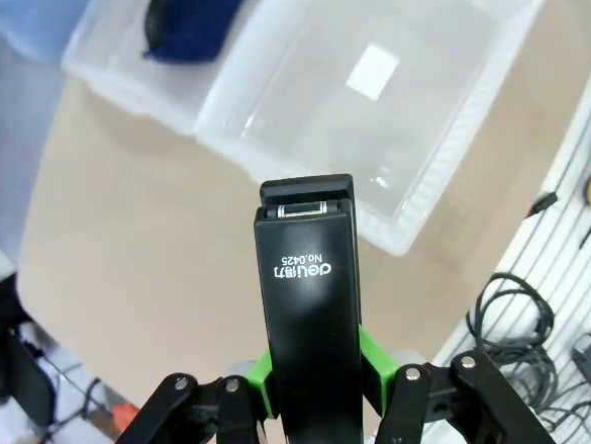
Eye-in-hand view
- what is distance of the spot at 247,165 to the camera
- 0.317 m
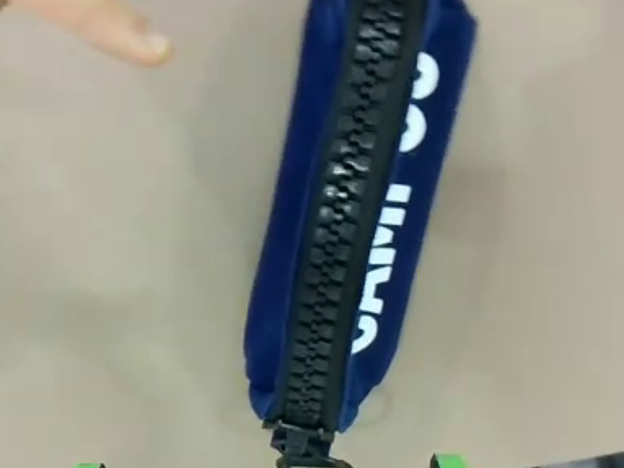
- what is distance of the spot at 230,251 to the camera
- 0.321 m
